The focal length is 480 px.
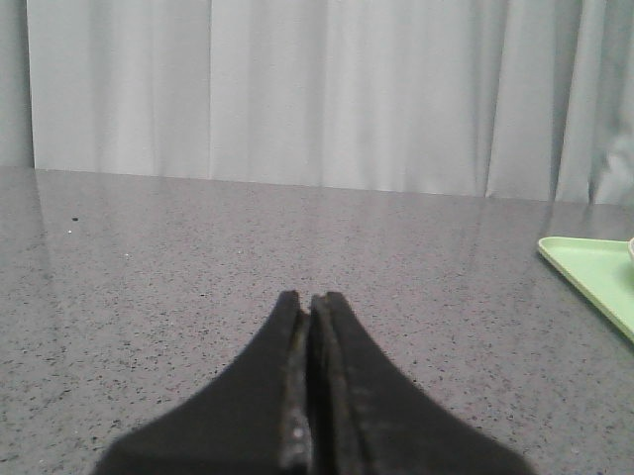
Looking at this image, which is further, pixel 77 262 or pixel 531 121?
pixel 531 121

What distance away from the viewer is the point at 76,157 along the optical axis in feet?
2.561

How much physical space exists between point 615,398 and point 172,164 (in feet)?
2.175

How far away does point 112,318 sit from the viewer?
0.345m

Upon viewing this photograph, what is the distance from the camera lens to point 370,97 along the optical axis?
73.1 centimetres

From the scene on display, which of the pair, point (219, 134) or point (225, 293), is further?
point (219, 134)

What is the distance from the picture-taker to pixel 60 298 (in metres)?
0.369

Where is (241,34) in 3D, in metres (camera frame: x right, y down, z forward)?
(-0.111, -0.264, 0.710)

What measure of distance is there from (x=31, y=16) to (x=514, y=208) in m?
0.759

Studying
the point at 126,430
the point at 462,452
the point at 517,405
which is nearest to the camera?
the point at 462,452

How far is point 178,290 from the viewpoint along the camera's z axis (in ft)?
1.287

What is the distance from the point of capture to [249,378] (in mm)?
78

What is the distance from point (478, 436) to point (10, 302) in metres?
0.386

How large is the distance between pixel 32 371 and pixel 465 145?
0.639 meters

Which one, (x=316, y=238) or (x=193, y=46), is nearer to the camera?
(x=316, y=238)

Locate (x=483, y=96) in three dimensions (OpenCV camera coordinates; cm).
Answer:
(24.6, -17.7, 72.5)

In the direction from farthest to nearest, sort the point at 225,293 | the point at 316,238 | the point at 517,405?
1. the point at 316,238
2. the point at 225,293
3. the point at 517,405

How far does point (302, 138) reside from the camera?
754 millimetres

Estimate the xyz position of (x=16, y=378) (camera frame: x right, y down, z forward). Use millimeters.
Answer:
(-169, 91, 274)

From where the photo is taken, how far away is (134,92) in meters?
0.744

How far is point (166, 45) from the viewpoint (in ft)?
2.362

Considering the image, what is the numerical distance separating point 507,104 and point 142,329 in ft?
2.003

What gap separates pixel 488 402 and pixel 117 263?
327mm
